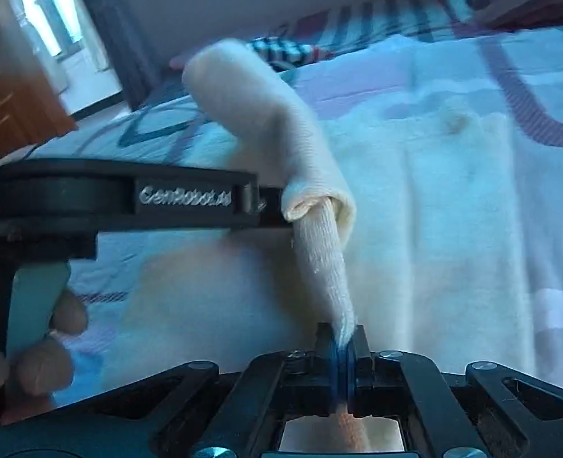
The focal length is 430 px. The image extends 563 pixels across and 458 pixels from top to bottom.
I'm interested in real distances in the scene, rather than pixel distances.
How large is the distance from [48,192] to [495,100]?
0.326m

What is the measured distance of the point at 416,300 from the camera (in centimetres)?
18.1

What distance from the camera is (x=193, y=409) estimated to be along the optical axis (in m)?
0.077

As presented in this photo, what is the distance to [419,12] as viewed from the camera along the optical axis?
137.9cm

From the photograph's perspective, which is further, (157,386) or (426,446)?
(157,386)

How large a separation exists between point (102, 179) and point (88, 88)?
4.513m

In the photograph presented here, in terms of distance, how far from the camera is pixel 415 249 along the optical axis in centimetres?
20.6

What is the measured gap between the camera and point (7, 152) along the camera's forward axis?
2.300 meters

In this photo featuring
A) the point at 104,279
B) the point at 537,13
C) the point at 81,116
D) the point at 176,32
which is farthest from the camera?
the point at 81,116

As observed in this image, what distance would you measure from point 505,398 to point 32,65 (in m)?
3.212

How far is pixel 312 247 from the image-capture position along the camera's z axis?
14.2 centimetres

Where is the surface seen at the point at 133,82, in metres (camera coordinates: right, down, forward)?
(-0.810, -0.776, 2.105)

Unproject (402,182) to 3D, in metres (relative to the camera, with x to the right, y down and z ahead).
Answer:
(0.072, -0.028, 0.247)

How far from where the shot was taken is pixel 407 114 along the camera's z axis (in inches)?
13.02

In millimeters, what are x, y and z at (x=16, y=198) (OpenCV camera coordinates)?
(-71, -8, 98)

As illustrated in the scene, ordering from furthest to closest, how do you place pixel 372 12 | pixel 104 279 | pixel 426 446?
pixel 372 12 > pixel 104 279 > pixel 426 446

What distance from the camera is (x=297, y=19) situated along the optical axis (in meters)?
1.849

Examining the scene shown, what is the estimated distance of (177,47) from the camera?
205.4 centimetres

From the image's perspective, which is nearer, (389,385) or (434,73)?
(389,385)

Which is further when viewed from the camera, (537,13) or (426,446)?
(537,13)

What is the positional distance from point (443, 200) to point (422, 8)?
1501 millimetres

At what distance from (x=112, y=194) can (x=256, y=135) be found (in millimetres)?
112

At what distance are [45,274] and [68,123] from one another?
311.0cm
